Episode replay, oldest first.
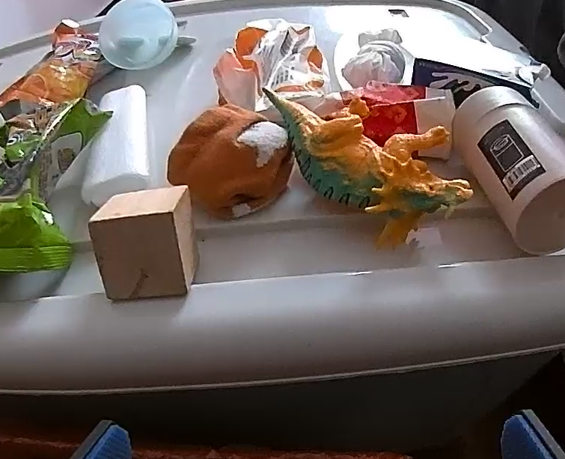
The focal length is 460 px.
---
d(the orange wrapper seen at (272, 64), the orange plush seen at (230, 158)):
10.9 cm
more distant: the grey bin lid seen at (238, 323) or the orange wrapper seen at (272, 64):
the orange wrapper
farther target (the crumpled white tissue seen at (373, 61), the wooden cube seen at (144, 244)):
the crumpled white tissue
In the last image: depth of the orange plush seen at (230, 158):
21.0 cm
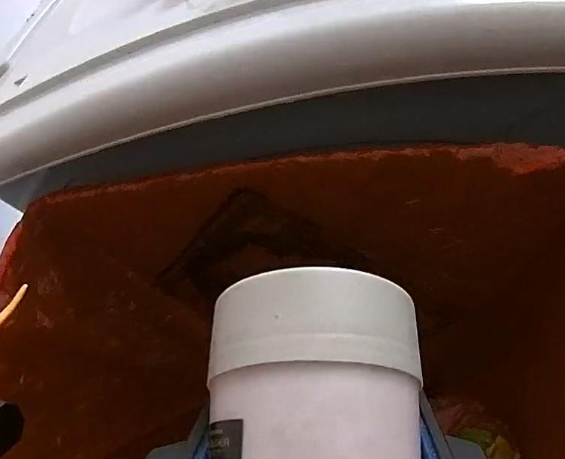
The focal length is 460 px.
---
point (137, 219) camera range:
28.7 cm
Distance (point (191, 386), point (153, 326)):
9.8 cm
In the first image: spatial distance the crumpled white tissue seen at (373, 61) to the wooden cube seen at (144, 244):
19.9 cm
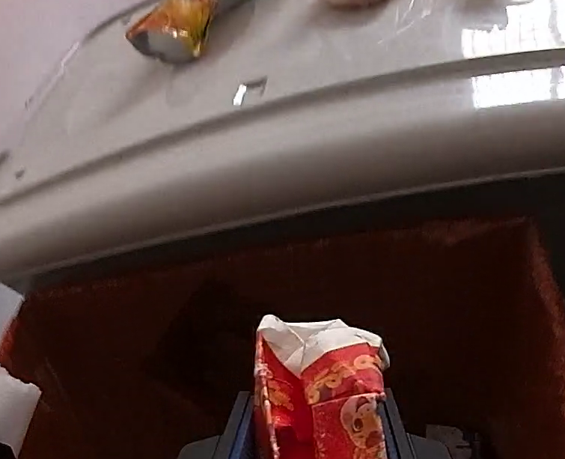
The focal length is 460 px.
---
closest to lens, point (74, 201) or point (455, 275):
point (455, 275)
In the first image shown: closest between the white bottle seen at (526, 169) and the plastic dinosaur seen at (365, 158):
the white bottle
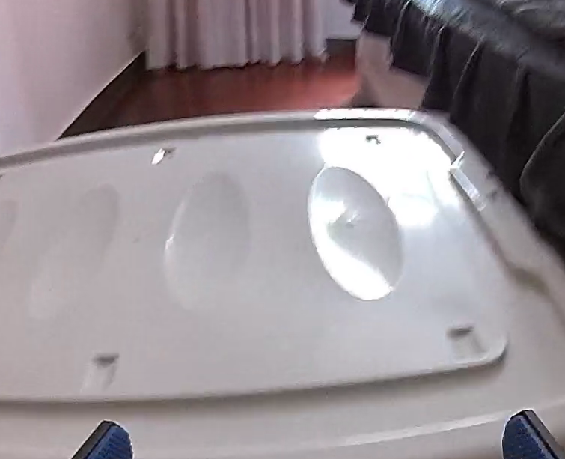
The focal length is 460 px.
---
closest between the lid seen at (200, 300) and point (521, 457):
point (521, 457)
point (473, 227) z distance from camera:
37.3 cm
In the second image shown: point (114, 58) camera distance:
27.3 cm
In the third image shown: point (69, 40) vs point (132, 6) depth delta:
30.9 cm
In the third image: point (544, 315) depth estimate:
17.5 cm
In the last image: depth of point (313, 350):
27.2 cm
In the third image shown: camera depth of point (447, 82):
21.9 cm
